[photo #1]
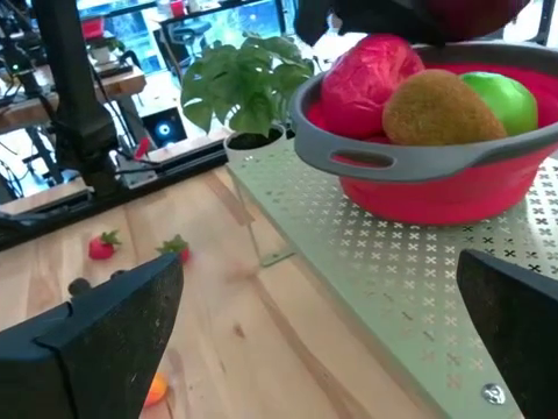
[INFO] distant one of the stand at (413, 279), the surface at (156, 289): stand at (413, 279)
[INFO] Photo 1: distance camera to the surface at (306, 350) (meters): 0.353
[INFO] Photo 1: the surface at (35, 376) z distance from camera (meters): 0.055
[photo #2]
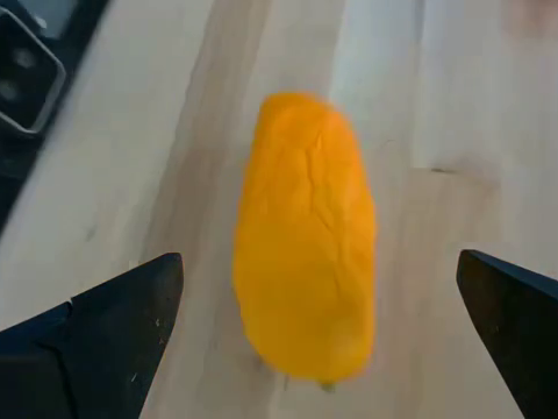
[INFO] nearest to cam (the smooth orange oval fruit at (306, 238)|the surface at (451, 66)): smooth orange oval fruit at (306, 238)
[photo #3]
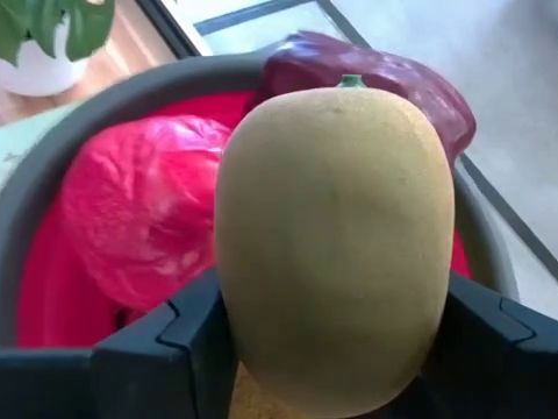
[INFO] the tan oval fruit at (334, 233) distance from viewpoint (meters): 0.064
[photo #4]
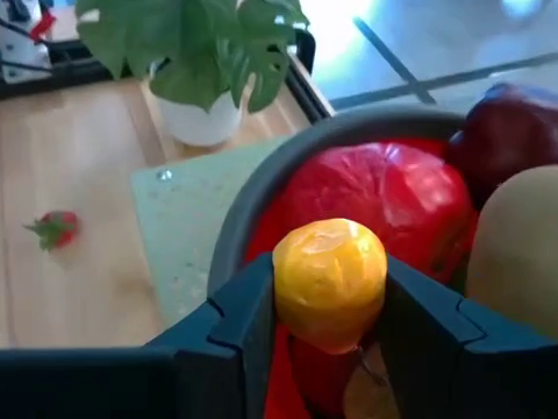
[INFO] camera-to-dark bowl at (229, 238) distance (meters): 0.146
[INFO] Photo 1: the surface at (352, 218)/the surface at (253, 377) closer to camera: surface at (352, 218)
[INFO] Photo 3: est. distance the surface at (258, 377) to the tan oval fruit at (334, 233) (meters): 0.036
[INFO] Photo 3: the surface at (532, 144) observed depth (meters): 1.714
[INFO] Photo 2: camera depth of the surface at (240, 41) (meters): 0.214
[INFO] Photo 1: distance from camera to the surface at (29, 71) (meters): 1.446
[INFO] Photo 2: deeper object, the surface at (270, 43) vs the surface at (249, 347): surface at (270, 43)
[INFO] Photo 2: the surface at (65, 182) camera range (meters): 0.191
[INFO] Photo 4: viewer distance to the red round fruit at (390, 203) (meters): 0.128
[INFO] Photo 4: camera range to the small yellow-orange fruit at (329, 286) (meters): 0.088
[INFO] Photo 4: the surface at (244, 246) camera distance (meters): 0.148
